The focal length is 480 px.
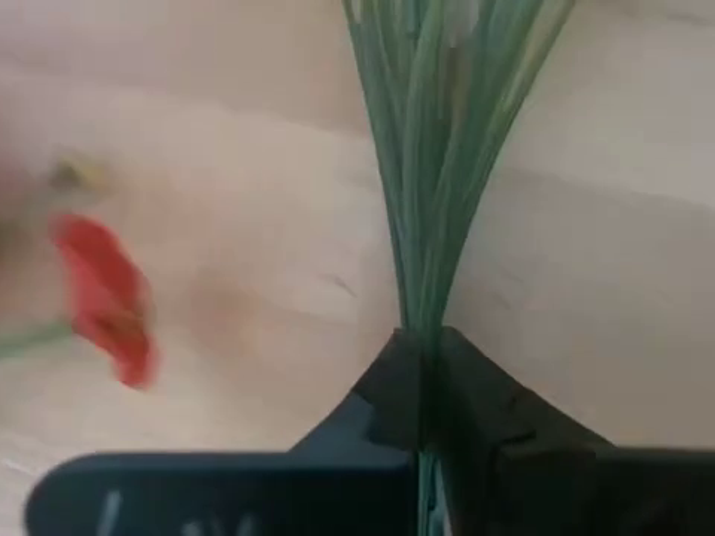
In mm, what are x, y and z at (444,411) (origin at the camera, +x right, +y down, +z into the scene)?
(16, 25, 85)

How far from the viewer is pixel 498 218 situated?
11.6cm

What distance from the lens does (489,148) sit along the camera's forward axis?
0.11 meters

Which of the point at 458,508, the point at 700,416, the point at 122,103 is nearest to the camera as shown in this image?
the point at 458,508

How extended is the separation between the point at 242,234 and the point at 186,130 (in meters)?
0.03

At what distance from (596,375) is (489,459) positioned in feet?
0.19

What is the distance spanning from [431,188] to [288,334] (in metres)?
0.05

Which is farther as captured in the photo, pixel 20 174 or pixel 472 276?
pixel 20 174

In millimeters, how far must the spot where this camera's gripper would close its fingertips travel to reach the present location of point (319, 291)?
31

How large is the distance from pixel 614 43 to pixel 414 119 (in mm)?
54

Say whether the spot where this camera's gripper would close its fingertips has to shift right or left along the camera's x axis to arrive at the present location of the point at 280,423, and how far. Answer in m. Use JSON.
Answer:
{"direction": "left", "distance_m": 0.035}

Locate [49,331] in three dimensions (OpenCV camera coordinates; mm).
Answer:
(-83, 17, 134)

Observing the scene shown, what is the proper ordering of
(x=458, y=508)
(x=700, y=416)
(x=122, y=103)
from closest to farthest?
(x=458, y=508)
(x=700, y=416)
(x=122, y=103)

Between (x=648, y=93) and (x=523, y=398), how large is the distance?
8.8 cm

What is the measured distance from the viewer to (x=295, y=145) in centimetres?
12.7

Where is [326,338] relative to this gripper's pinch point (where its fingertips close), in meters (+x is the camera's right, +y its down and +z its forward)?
(-0.023, 0.000, 0.012)

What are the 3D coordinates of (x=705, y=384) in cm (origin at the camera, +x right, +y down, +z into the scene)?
(7.8, 2.6, 10.5)

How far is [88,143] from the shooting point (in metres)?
0.14

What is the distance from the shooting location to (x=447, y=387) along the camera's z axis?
0.08 m

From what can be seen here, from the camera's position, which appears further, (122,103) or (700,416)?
(122,103)

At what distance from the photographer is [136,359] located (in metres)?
0.12

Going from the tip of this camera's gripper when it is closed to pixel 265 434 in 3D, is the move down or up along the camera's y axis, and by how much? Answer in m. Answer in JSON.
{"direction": "down", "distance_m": 0.024}

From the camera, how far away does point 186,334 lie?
127 mm

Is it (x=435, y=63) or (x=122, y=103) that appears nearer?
(x=435, y=63)

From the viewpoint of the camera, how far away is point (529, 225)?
4.52 inches

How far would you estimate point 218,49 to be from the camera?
5.26 inches
